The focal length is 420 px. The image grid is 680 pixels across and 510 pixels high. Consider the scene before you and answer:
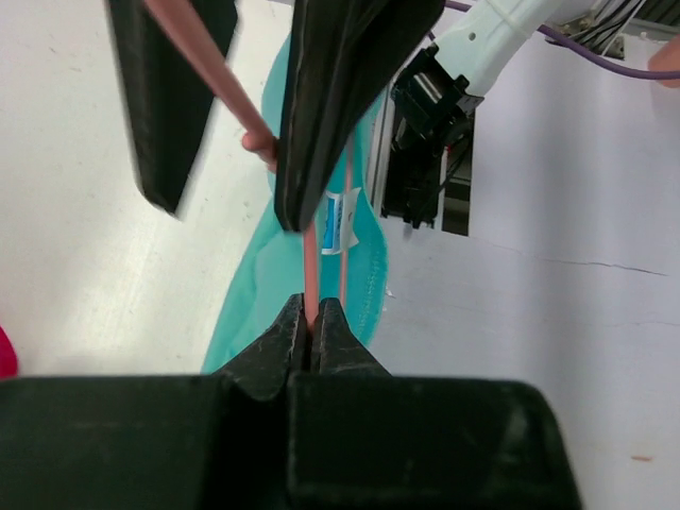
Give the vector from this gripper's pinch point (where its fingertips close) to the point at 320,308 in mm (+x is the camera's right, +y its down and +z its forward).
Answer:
(2, -1, -20)

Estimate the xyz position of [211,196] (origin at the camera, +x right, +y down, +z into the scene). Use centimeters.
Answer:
(-14.5, -7.6, 50.3)

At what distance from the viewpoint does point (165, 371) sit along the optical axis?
434 mm

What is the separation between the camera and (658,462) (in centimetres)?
46.5

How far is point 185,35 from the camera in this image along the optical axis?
7.2 cm

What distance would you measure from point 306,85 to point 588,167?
632 millimetres

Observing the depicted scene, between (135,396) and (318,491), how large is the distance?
0.017 m

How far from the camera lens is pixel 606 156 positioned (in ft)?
1.937

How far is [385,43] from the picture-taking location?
0.338 ft

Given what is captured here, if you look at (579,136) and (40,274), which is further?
(579,136)

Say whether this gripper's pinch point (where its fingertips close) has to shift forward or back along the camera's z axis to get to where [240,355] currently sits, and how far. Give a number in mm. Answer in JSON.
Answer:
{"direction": "back", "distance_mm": 57}

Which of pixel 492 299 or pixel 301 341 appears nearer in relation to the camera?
pixel 301 341

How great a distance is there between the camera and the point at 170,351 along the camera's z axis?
441 mm

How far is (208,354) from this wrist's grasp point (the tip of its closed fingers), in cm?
31.8

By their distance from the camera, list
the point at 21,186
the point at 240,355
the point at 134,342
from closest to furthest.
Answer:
the point at 240,355 < the point at 134,342 < the point at 21,186

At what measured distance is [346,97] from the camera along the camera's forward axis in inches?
3.71

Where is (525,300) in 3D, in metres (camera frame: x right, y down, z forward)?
(0.237, 0.050, 0.509)

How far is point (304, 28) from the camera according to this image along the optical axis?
2.82 inches

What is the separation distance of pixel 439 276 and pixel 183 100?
0.449 m

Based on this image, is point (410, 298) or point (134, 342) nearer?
point (134, 342)

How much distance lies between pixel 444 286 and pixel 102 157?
44.2 centimetres

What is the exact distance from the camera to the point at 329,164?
0.091 m

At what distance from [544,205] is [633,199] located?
138 millimetres

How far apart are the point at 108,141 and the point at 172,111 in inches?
19.85

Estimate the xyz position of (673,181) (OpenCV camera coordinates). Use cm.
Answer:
(48.9, -11.2, 59.1)

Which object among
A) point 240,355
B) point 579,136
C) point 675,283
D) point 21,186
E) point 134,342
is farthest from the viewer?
point 579,136

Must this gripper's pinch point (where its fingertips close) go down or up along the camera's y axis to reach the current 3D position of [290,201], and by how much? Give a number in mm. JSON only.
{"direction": "up", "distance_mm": 28}
